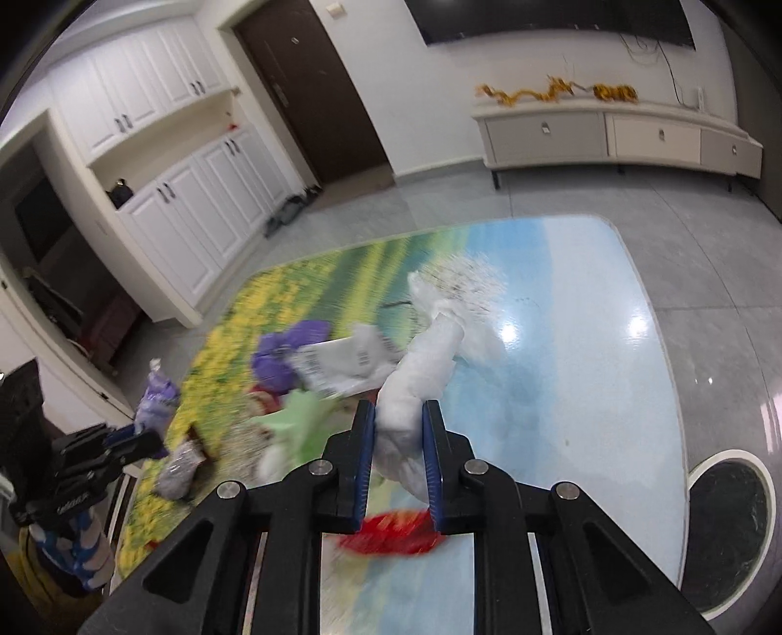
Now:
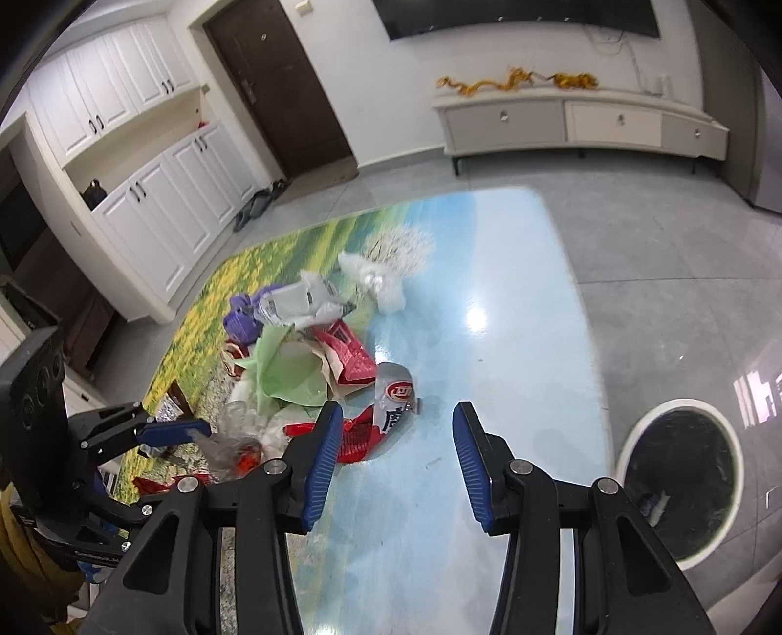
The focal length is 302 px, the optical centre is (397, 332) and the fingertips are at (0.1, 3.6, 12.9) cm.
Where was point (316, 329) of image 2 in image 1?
[371, 392]
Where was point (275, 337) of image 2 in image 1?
[319, 407]
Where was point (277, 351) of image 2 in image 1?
[321, 422]
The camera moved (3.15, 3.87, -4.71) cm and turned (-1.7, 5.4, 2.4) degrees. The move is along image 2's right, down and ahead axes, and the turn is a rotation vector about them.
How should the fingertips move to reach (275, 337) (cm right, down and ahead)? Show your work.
Same point in image 1: (319, 407)
Lens distortion: small
Without the rotation = (319, 407) rotated by (1.7, -5.4, -2.4) degrees = (292, 403)
Disparity in y = 403 - 337 = 66 px
Pixels from centre = 403 - 332 = 71 px
Depth = (focal length * move down - pixels from centre * move ahead) / disparity = (302 * 3.87 - 71 * (-4.71)) / 66 = (1168.74 - (-334.41)) / 66 = 1503.15 / 66 = 22.8 cm
Right of the camera ~ -9.7 cm
Down from the camera ~ 0.4 cm
Offset = (right, down, depth) - fingertips = (-9.7, 0.4, 22.8) - (0.1, 3.6, 12.9) = (-9.8, -3.2, 9.9) cm
Would closing now pinch that exact spot? no
